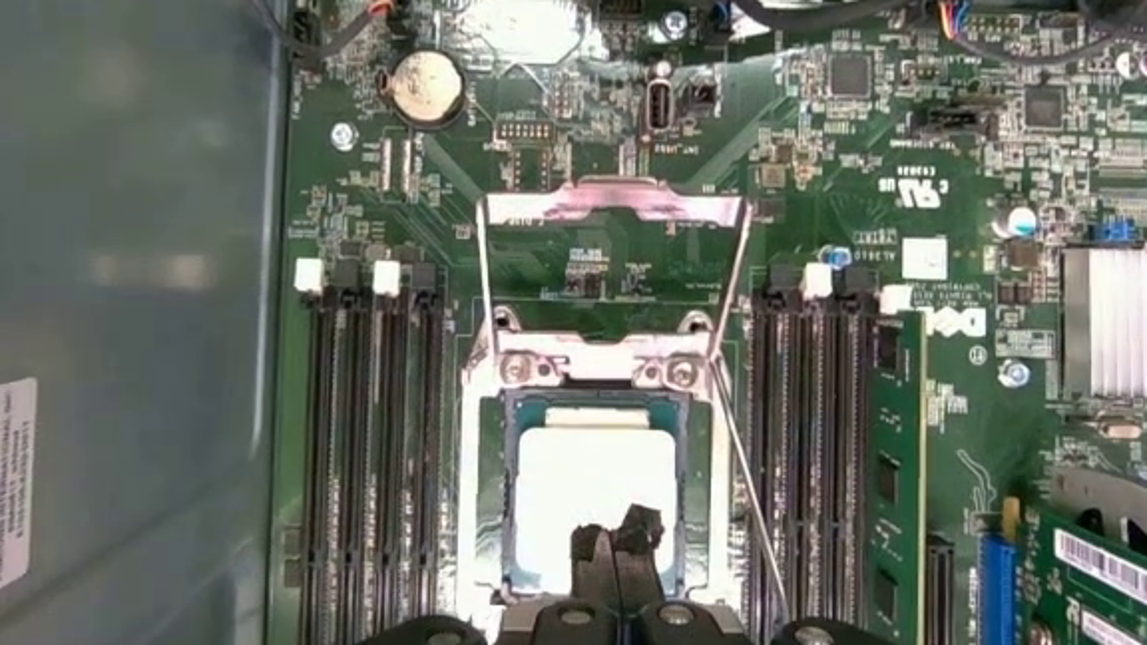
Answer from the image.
Before the grasp: does the round silver coin battery fit within a 4cm grip aperture?
Yes

I want to know how far the thin steel retention lever is from the camera. Answer in a sentence.
The thin steel retention lever sits about 22.2cm away.

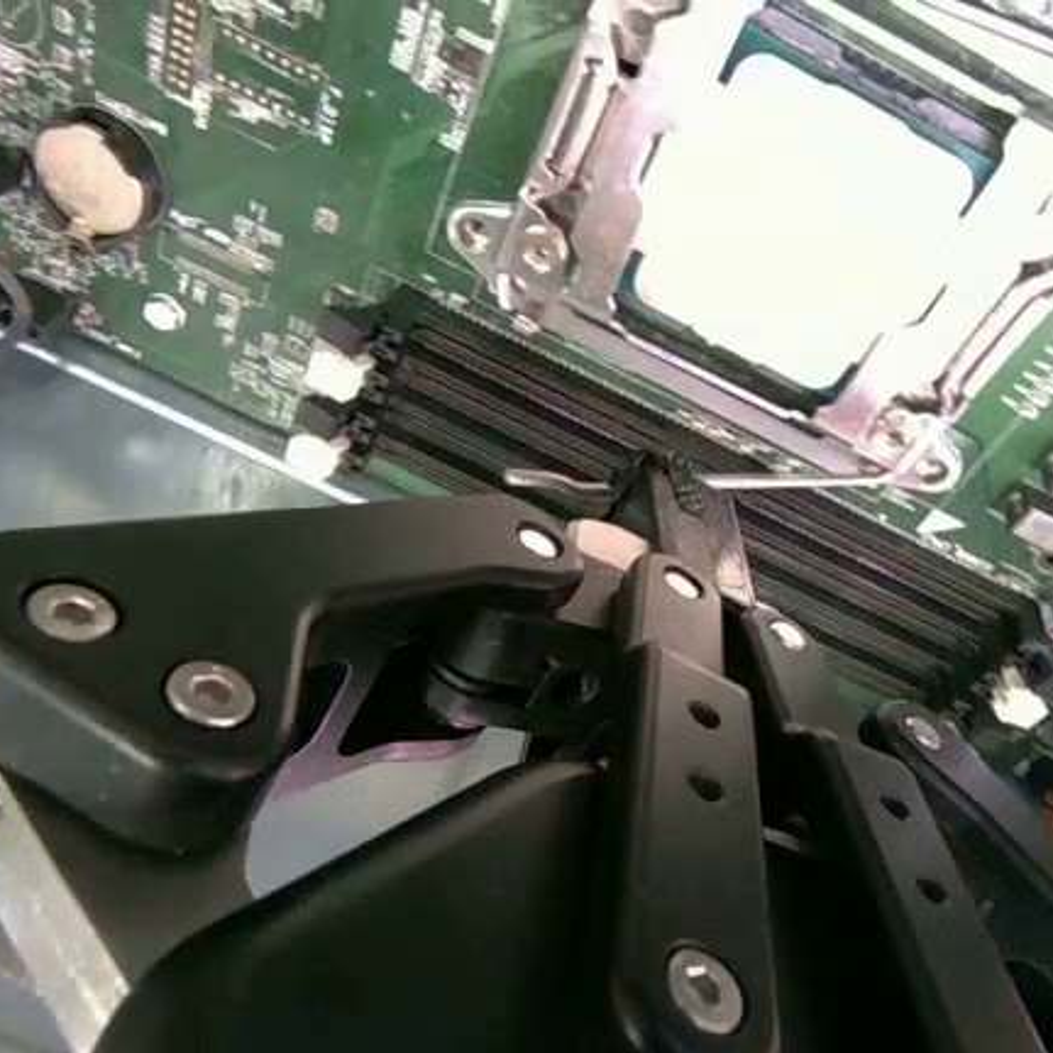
Before the grasp: does the cpu fit within a 8cm grip aperture?
Yes

I want to know how far the thin metal lever is from the camera. Answer in a sentence.
The thin metal lever sits about 18.0cm away.

